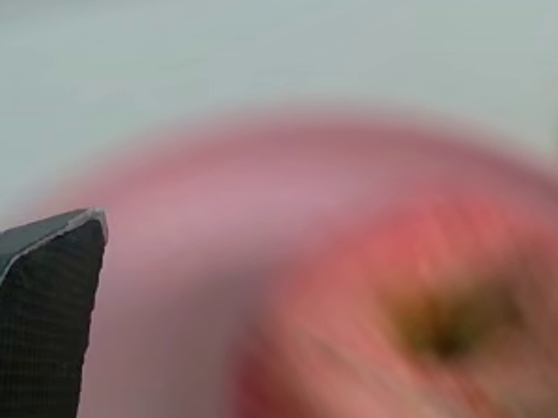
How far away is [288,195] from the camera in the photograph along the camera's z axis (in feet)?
0.68

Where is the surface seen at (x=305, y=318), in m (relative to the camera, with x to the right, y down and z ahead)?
(0.004, 0.018, 0.120)

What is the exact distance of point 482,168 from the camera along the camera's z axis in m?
0.21

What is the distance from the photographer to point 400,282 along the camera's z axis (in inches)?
4.83

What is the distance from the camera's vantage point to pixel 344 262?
0.13m

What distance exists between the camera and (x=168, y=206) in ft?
0.67

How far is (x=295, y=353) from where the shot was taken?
0.12m

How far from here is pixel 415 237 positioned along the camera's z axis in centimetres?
12.8

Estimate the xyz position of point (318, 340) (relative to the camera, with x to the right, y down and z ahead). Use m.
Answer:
(0.006, 0.021, 0.118)

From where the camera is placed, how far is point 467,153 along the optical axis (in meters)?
0.21

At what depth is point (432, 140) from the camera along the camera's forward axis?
216 millimetres

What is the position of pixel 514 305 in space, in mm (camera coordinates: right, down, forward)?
(38, 15, 117)
